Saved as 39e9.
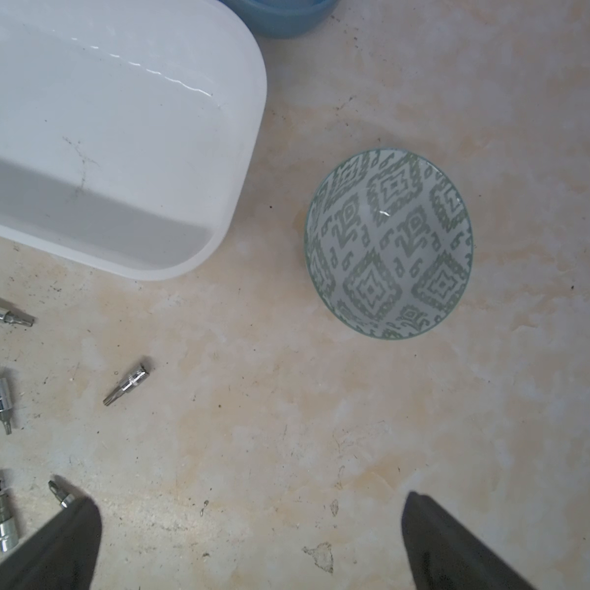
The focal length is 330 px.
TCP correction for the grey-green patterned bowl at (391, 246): right 10.7 centimetres; up 1.4 centimetres
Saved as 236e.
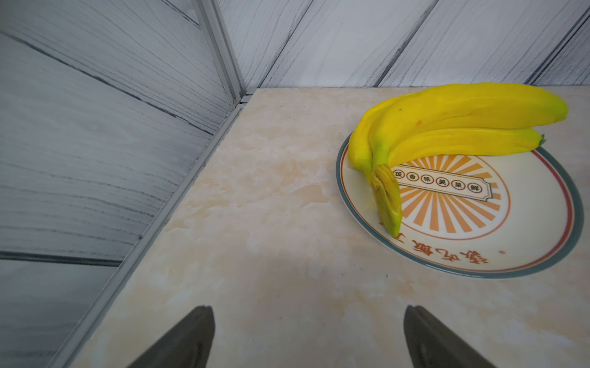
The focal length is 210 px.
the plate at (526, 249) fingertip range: 18.0 centimetres
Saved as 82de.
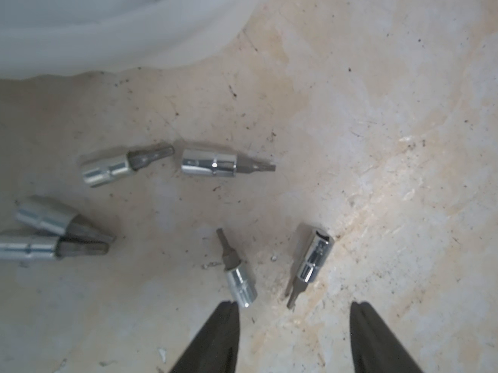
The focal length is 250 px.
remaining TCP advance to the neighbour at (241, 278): 1.6 centimetres
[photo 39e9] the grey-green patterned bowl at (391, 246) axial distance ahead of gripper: 19.5 centimetres
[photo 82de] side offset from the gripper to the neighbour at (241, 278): left 1.9 centimetres
